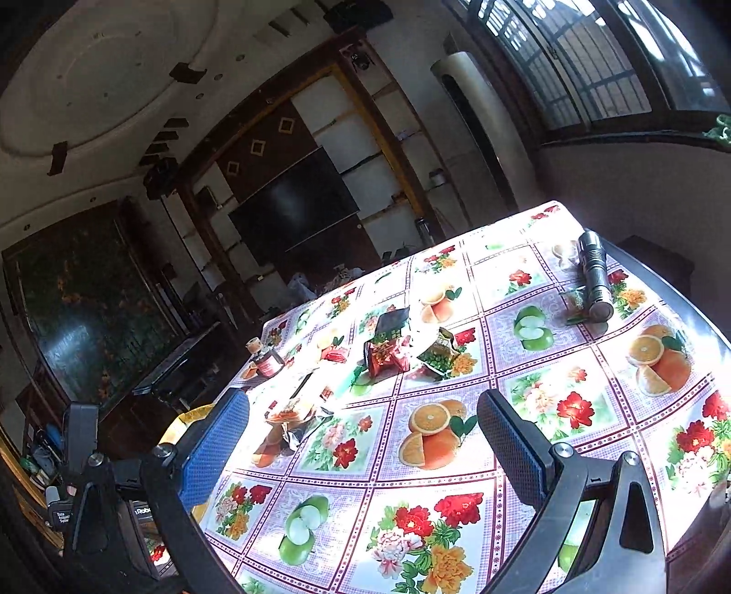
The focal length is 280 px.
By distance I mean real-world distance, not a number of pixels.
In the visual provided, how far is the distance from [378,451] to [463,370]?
138mm

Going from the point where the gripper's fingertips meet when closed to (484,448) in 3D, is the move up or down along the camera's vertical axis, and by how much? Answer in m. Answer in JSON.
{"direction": "down", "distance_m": 0.087}

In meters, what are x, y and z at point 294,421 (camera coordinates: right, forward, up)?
(-0.089, 0.344, -0.148)

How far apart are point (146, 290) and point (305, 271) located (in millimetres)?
2121

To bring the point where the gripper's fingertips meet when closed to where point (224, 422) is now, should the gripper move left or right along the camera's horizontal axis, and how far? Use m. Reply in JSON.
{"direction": "left", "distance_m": 0.053}

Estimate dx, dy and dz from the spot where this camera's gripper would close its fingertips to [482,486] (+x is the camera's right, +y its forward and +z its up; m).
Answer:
(0.096, 0.050, -0.107)

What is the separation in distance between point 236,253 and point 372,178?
167.8cm

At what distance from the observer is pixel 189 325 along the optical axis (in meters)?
3.135

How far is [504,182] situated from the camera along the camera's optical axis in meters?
1.666

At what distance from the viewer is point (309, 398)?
362 mm

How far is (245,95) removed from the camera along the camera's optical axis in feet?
6.660

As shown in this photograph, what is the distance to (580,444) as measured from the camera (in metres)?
0.154

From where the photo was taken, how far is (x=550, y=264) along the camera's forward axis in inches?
14.18

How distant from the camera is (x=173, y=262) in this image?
2.986 metres

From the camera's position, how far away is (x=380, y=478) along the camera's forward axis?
0.785 feet

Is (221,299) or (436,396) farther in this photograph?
(221,299)

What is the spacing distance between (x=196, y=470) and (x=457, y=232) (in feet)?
7.881

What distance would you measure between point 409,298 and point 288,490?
0.369 meters

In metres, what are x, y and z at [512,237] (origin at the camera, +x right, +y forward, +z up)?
(0.275, 0.453, 0.131)

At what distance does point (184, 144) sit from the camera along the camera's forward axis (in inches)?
95.60

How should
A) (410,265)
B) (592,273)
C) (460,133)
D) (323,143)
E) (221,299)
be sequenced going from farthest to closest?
1. (221,299)
2. (323,143)
3. (460,133)
4. (410,265)
5. (592,273)

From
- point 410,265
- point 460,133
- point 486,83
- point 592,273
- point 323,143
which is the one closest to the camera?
point 592,273

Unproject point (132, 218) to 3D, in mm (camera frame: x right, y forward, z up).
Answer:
(-3071, 2692, 1208)

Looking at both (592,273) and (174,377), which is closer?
(592,273)

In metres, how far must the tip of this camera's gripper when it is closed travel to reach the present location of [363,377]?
0.289

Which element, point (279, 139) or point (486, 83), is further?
point (279, 139)

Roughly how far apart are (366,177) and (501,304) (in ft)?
7.291
